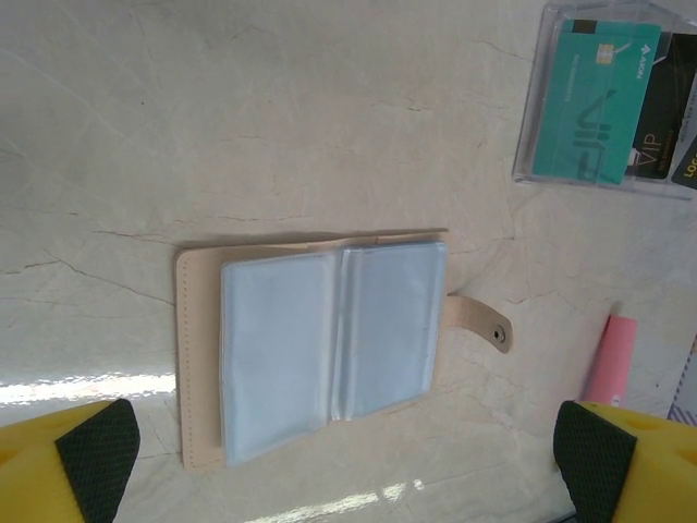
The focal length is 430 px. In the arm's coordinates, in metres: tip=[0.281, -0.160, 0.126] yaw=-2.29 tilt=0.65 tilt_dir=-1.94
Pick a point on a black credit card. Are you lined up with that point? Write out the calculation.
Black credit card: pixel (671, 78)
Going straight down, the gripper lands at: (194, 297)
Offset right in the image ≈ 0.279 m
Offset up in the image ≈ 0.101 m
Image right, in the arm's axes = (cos(yaw), sin(yaw)) = (cos(-2.29), sin(-2.29)) = (-0.659, -0.752)
Image up, in the arm's axes = (-sin(yaw), cos(yaw)) = (0.752, -0.659)
Move = offset right × image right + offset up × image up = 0.279 × (-0.659, -0.752) + 0.101 × (0.752, -0.659) = (-0.108, -0.276) m
Target = tip + move = (0.281, -0.160) + (-0.108, -0.276) = (0.173, -0.436) m
Length of the move = √((-0.108)² + (-0.276)²) = 0.296 m
Lined up (within 0.02 m)? 0.296 ≥ 0.02, so no
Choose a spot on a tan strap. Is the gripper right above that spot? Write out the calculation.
Tan strap: pixel (463, 313)
Going straight down, the gripper lands at: (194, 297)
Offset right in the image ≈ 0.164 m
Offset up in the image ≈ -0.042 m
Image right, in the arm's axes = (cos(yaw), sin(yaw)) = (cos(-2.29), sin(-2.29)) = (-0.659, -0.752)
Image up, in the arm's axes = (-sin(yaw), cos(yaw)) = (0.752, -0.659)
Move = offset right × image right + offset up × image up = 0.164 × (-0.659, -0.752) + (-0.042) × (0.752, -0.659) = (-0.140, -0.096) m
Target = tip + move = (0.281, -0.160) + (-0.140, -0.096) = (0.141, -0.256) m
Length of the move = √((-0.140)² + (-0.096)²) = 0.170 m
Lined up (within 0.02 m)? 0.170 ≥ 0.02, so no
